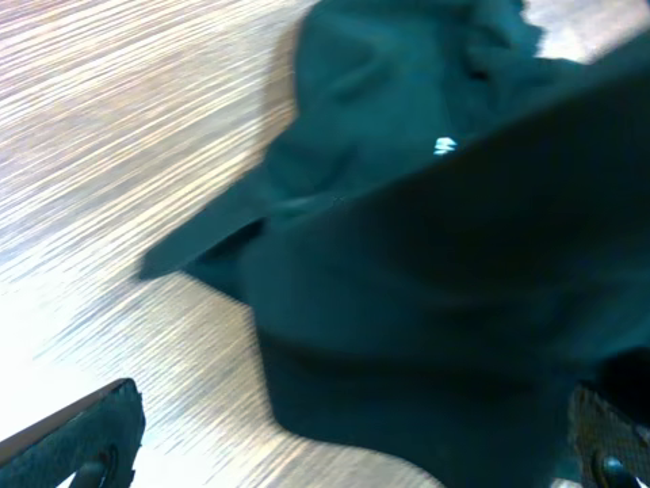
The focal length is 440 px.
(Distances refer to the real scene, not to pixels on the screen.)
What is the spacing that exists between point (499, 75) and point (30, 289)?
29.1 centimetres

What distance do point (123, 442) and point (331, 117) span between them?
200 mm

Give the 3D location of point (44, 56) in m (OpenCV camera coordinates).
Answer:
(-0.136, -0.091, 0.222)

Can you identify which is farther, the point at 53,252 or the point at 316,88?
the point at 316,88

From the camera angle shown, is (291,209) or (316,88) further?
(316,88)

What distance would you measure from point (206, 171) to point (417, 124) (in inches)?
5.15

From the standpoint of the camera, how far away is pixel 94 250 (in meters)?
0.210

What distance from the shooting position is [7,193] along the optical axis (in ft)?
0.674

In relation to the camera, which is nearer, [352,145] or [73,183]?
[73,183]

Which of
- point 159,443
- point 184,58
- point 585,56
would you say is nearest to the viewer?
point 159,443

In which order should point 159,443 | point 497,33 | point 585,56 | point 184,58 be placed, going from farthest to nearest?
point 585,56, point 497,33, point 184,58, point 159,443

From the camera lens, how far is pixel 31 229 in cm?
20.5

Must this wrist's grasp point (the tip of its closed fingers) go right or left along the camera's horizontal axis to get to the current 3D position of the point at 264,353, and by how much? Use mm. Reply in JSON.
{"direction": "left", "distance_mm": 36}

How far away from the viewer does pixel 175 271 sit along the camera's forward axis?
0.218 meters

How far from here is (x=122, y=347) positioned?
8.08 inches

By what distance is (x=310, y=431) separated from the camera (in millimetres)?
219

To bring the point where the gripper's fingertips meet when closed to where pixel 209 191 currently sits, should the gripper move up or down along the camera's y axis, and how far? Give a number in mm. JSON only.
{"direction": "up", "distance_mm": 61}

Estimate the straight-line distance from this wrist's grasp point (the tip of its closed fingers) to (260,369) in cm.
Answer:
13.3

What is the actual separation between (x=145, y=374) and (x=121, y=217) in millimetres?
75

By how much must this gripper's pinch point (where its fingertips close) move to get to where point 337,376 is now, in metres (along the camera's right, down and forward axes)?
(0.000, 0.030, 0.117)

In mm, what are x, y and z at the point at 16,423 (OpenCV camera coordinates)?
(-126, 74, 189)

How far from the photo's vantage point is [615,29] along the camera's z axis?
35.6 centimetres

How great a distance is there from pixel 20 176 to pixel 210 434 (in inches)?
5.74

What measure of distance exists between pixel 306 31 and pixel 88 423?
0.798 ft

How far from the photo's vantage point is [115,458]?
8.8 centimetres

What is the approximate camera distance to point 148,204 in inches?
8.71

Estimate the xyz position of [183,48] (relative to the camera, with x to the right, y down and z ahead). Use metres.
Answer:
(-0.076, -0.106, 0.243)
